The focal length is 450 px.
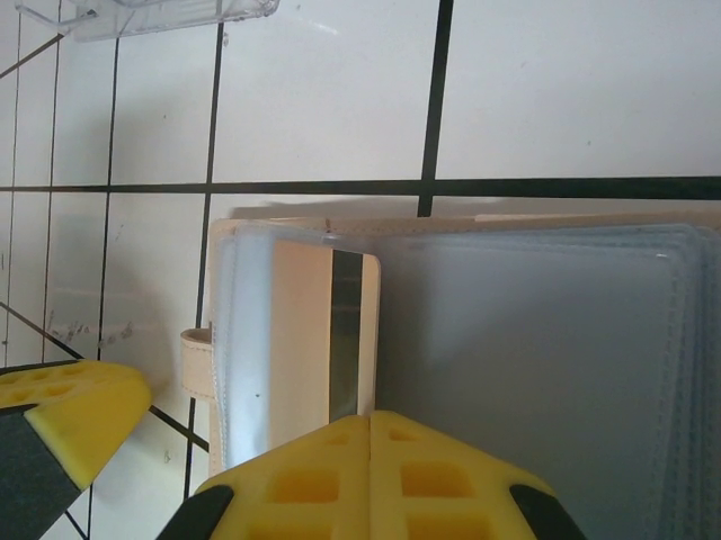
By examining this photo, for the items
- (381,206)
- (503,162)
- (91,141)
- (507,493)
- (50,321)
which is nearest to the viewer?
(507,493)

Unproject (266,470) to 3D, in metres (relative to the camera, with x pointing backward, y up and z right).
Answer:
(-0.068, -0.030, -0.014)

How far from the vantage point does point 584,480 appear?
0.270 ft

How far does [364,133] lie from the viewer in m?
0.122

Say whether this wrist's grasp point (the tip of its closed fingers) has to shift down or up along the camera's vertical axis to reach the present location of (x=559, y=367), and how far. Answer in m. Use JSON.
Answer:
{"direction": "up", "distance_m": 0.017}

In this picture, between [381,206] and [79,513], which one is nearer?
[381,206]

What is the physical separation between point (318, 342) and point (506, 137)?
0.067m

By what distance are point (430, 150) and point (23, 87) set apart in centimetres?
38.6

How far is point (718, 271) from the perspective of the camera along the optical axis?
0.231 feet

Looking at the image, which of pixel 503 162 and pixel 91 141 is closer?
pixel 503 162

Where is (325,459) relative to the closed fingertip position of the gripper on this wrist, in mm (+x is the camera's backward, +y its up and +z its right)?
(22, 5, -8)

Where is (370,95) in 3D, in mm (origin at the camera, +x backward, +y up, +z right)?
(-121, 49, 3)

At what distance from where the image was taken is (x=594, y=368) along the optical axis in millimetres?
80

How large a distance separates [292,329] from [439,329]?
0.044 meters

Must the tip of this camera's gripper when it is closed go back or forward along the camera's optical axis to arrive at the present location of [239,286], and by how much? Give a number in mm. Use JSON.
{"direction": "forward", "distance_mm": 52}

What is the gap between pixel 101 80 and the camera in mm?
243

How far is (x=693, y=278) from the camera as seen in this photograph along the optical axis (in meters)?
0.070

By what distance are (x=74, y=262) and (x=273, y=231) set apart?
0.200m

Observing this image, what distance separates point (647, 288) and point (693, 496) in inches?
1.34

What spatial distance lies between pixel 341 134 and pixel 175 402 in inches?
5.27

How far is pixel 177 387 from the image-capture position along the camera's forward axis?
18.7 centimetres

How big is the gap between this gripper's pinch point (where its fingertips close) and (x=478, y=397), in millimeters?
25

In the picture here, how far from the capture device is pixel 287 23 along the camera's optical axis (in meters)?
0.143

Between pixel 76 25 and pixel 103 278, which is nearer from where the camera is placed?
pixel 103 278

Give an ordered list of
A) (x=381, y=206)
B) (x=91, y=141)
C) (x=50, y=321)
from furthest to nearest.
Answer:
1. (x=50, y=321)
2. (x=91, y=141)
3. (x=381, y=206)

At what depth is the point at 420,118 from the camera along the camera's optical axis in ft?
0.362

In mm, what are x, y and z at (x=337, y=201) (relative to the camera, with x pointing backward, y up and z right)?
(-128, 21, -7)
